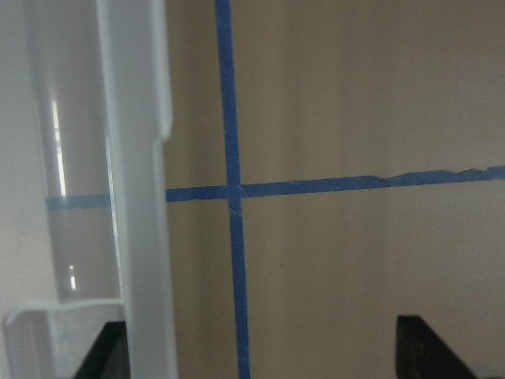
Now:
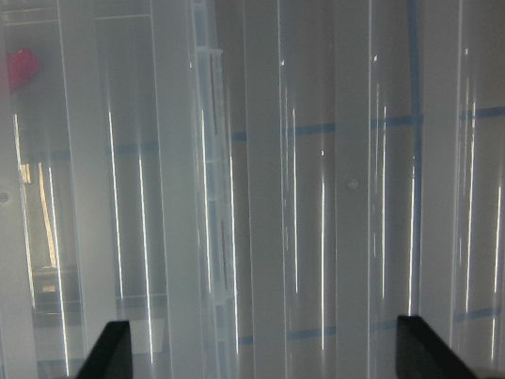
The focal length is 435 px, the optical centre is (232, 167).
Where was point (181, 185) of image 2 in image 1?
out of view
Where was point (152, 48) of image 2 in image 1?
out of view
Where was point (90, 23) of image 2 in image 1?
out of view
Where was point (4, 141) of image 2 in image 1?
out of view
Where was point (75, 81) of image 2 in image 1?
out of view
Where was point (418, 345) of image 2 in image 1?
on the gripper
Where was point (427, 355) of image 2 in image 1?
on the gripper
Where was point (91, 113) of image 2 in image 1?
out of view
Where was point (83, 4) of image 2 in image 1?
out of view
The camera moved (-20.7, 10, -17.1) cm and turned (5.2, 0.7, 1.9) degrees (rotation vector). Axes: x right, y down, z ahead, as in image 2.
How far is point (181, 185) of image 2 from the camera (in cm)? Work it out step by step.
Same point in image 1: out of view, so can't triangulate
Estimated depth ~ 31.1 cm
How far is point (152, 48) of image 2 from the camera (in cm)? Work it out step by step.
Same point in image 1: out of view, so can't triangulate
Estimated depth ~ 29.7 cm
